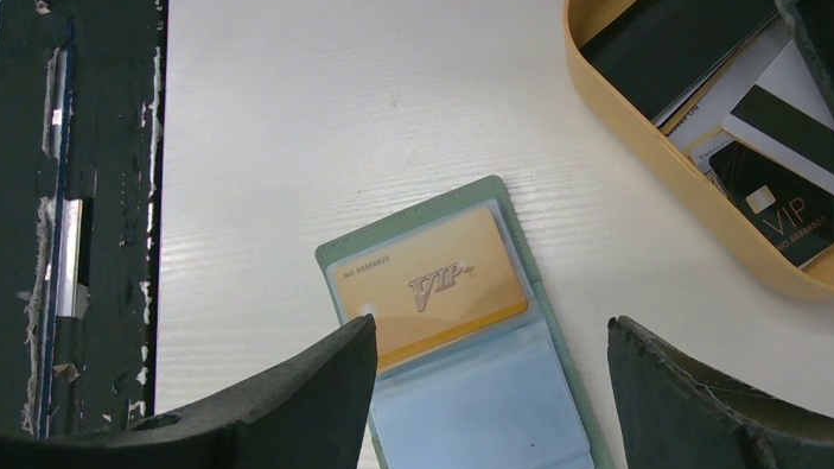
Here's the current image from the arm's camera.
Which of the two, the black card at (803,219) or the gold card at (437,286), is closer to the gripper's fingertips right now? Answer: gold card
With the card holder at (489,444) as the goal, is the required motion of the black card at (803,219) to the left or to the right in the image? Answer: left
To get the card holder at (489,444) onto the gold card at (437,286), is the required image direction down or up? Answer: up
